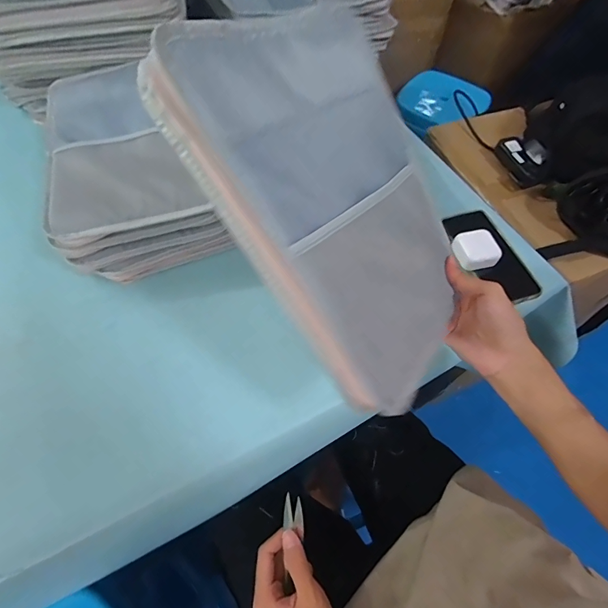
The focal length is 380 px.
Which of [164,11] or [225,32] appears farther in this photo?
[164,11]

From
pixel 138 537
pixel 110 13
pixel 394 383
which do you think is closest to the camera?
pixel 394 383

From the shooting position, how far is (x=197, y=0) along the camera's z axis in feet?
2.476

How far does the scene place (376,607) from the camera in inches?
17.54

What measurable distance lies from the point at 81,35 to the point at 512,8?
152.3cm

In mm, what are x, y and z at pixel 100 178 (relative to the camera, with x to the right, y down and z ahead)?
(-257, -158, 490)

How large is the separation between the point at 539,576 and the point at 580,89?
78.2cm

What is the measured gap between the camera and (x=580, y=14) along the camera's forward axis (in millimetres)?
1158

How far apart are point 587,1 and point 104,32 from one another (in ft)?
4.304

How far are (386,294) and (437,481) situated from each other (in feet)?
1.262

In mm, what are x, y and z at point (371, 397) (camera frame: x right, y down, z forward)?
(53, 74, 297)

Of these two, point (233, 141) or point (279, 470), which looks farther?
point (279, 470)

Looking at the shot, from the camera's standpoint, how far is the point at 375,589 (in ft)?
1.500

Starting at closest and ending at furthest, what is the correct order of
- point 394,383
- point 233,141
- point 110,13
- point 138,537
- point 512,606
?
1. point 233,141
2. point 394,383
3. point 512,606
4. point 138,537
5. point 110,13

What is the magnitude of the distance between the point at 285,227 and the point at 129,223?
273 mm

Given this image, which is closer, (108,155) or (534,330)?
(108,155)

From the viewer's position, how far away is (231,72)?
270mm

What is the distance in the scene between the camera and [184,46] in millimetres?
249

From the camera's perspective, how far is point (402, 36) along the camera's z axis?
52.38 inches

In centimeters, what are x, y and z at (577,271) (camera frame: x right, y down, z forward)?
(49.3, -5.8, 68.9)

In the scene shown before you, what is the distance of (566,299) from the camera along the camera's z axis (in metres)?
0.572

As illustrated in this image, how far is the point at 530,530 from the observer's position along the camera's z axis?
1.578ft

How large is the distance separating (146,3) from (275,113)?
46.5cm
